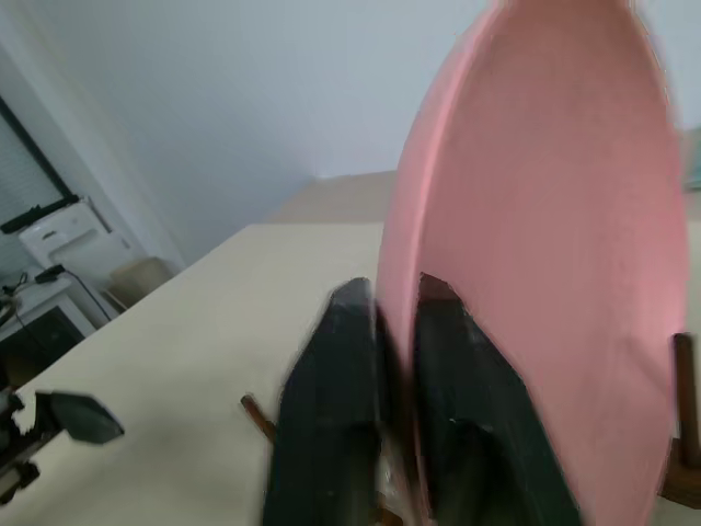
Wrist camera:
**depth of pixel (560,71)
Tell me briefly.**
Measured from the camera, pixel (560,71) is 5.0 inches away.

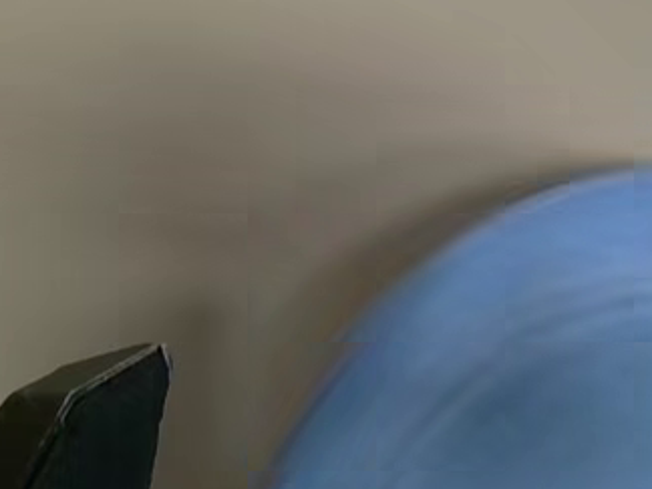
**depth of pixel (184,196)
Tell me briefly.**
Measured from the camera, pixel (184,196) is 6.3 inches away.

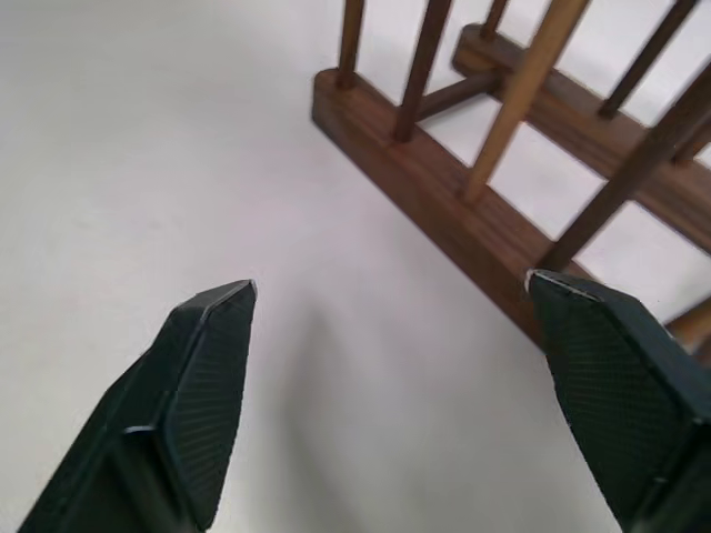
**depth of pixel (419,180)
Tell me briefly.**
Measured from the camera, pixel (419,180) is 6.8 inches away.

